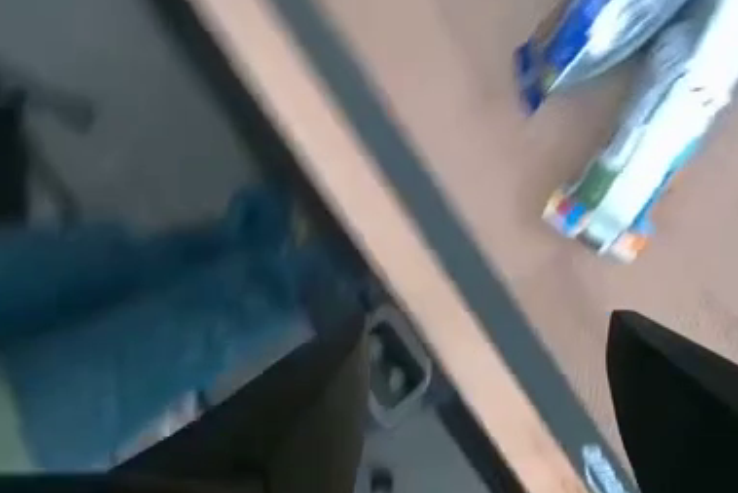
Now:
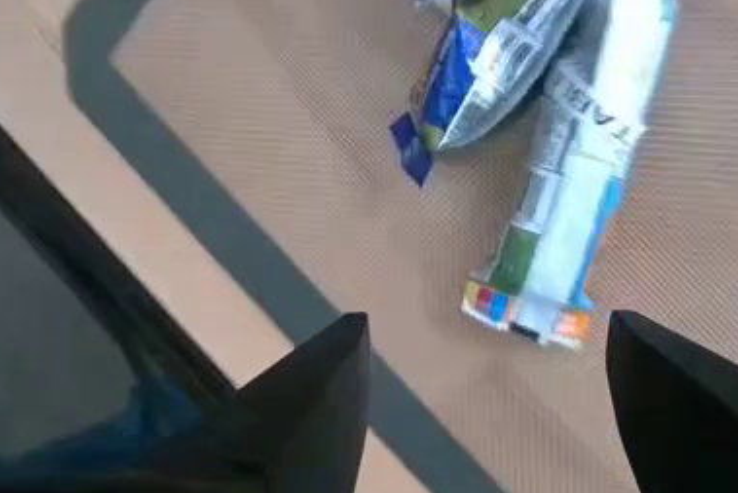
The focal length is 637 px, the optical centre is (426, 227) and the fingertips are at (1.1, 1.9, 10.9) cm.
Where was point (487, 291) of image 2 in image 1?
[568, 202]
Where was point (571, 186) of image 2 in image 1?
[652, 140]
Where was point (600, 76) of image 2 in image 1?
[700, 52]
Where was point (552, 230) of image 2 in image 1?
[628, 172]
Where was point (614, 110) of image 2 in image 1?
[704, 82]
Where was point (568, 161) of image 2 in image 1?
[655, 118]
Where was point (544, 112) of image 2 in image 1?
[648, 68]
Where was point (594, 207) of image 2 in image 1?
[668, 160]
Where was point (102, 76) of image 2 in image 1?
out of view
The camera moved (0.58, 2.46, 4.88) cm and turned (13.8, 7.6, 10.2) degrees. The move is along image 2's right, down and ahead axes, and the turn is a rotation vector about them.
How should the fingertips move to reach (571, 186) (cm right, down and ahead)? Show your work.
Match in image 1: (652, 140)
Lens distortion: small
Without the rotation = (652, 140) rotated by (-13.8, -7.6, -10.2) degrees = (554, 264)
Parallax in y = 264 - 186 = 78 px
Pixels from centre = 264 - 227 = 37 px
Depth = (focal length · move down - pixels from centre · move ahead) / parallax = (637 · 2.46 - 37 · 4.88) / 78 = (1567.02 - 180.56) / 78 = 1386.46 / 78 = 17.8 cm
Right of the camera = (x - centre x) · depth / focal length = (571 - 426) · 17.8 / 637 = 4.1 cm
Down from the camera = (y - centre y) · depth / focal length = (186 - 227) · 17.8 / 637 = -1.1 cm
From the fingertips = (right, down, depth) - fingertips = (4.1, -1.1, 17.8) - (1.1, 1.9, 10.9) = (3.0, -3.0, 6.9) cm
Is that point where the fingertips would close? no
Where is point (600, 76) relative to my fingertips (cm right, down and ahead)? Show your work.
Match in image 1: (700, 52)
Lens distortion: small
Without the rotation = (700, 52) rotated by (-13.8, -7.6, -10.2) degrees = (577, 179)
Parallax in y = 179 - 76 = 103 px
Pixels from centre = 179 - 227 = -48 px
Depth = (focal length · move down - pixels from centre · move ahead) / parallax = (637 · 2.46 - (-48) · 4.88) / 103 = (1567.02 - (-234.24)) / 103 = 1801.26 / 103 = 17.5 cm
Right of the camera = (x - centre x) · depth / focal length = (600 - 426) · 17.5 / 637 = 4.8 cm
Down from the camera = (y - centre y) · depth / focal length = (76 - 227) · 17.5 / 637 = -4.1 cm
From the fingertips = (right, down, depth) - fingertips = (4.8, -4.1, 17.5) - (1.1, 1.9, 10.9) = (3.7, -6.0, 6.6) cm
Is that point where the fingertips would close? no
